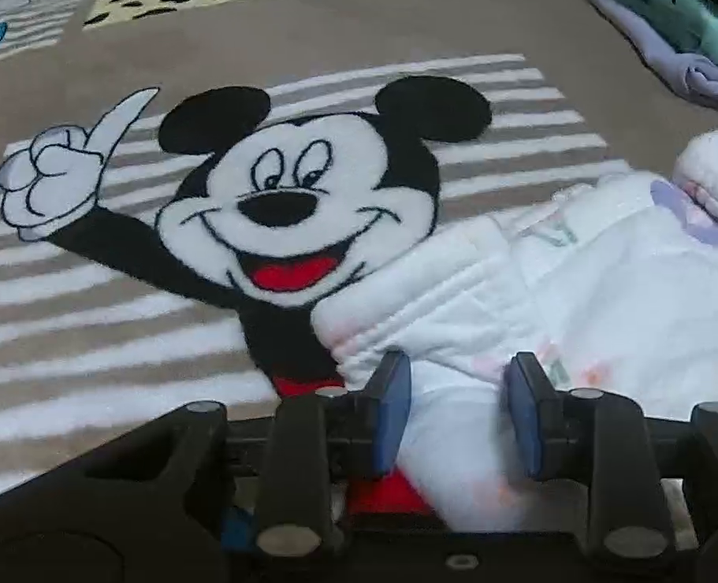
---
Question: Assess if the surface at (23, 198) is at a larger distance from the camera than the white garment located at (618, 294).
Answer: Yes

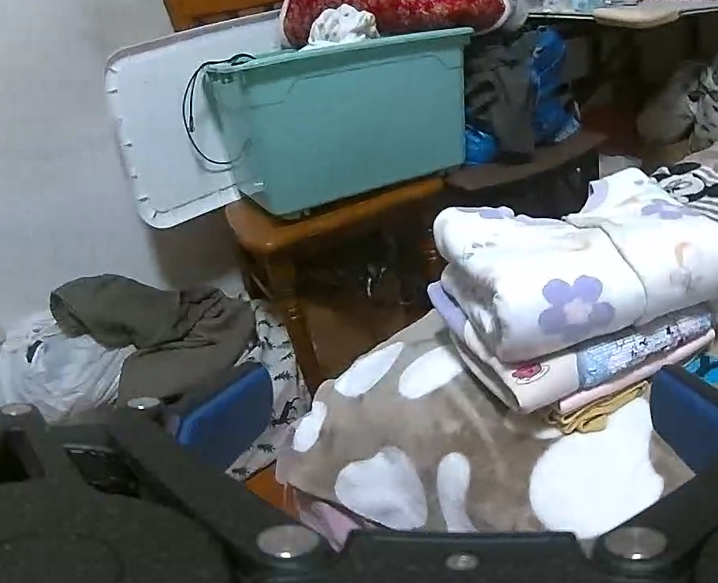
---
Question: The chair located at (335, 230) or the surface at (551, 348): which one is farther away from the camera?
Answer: The chair located at (335, 230)

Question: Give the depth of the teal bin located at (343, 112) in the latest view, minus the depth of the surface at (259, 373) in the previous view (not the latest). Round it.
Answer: 86 centimetres

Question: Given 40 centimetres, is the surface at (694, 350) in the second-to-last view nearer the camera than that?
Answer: Yes

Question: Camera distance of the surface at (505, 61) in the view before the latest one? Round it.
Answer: Roughly 32 centimetres

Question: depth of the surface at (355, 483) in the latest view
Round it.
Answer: Roughly 52 centimetres

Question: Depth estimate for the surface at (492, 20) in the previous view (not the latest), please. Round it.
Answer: Roughly 37 centimetres

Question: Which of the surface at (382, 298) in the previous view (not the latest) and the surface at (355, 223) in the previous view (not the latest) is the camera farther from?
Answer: The surface at (355, 223) in the previous view (not the latest)

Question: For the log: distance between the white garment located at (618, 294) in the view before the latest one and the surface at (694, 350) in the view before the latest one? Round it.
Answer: Roughly 3 centimetres

